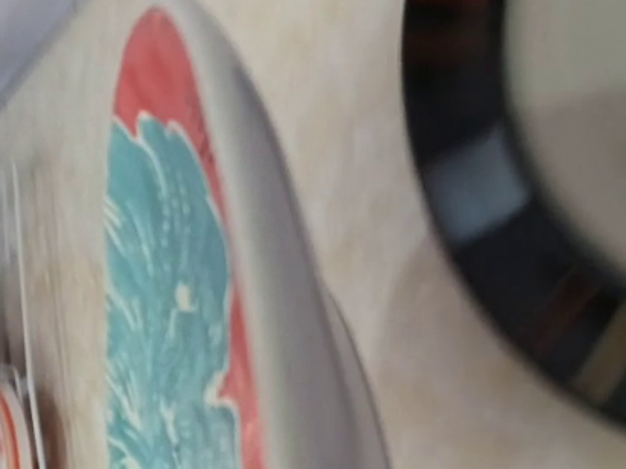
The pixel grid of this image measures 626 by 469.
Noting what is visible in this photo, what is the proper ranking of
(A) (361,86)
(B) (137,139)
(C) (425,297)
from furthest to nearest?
1. (A) (361,86)
2. (C) (425,297)
3. (B) (137,139)

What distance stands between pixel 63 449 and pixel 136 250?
39.1cm

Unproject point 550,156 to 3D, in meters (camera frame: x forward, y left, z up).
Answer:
(0.213, -0.067, 0.022)

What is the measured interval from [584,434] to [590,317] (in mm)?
45

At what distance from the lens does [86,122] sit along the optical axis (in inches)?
20.77

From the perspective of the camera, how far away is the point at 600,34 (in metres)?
0.205

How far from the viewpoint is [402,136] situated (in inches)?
11.05

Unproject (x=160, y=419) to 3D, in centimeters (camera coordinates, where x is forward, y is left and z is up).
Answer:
(21.4, 4.3, -5.2)

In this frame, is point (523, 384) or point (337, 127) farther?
point (337, 127)

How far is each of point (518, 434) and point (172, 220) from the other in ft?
0.427

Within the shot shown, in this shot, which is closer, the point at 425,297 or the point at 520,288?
the point at 520,288

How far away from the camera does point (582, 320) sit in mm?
195

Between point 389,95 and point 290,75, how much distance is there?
6.6 cm

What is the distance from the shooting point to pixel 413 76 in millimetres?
238

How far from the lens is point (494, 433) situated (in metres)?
0.243

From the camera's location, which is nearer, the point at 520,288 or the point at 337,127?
the point at 520,288

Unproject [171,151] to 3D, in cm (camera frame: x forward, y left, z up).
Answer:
(16.3, 3.0, 1.7)

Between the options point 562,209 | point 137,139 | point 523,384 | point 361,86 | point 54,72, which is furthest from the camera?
point 54,72

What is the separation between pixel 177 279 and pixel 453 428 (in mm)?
120

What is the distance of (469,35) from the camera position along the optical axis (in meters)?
0.230

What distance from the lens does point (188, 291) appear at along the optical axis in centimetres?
18.3

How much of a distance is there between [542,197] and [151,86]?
0.113m

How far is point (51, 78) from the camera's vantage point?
593 mm
